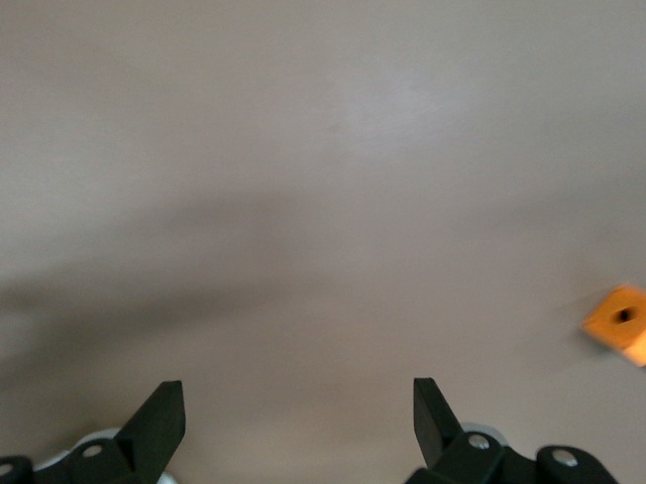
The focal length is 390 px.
the spot at pixel (483, 47) camera range: 16.9 in.
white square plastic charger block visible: Nope.
orange block (x, y): (618, 321)
measured depth of the spot at pixel (610, 249): 19.5 in.
